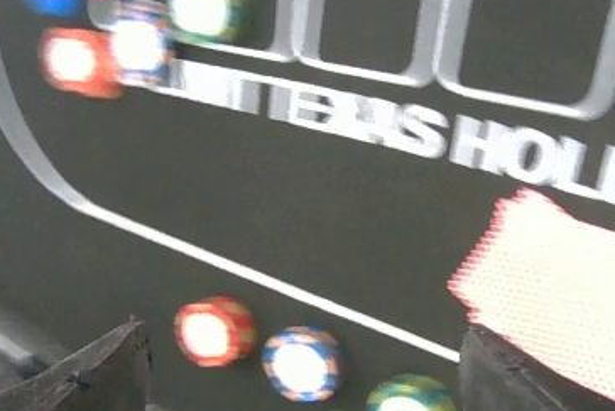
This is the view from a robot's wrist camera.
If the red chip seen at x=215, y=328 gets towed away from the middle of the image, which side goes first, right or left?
Left.
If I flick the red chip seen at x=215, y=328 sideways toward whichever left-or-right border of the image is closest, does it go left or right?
Left.
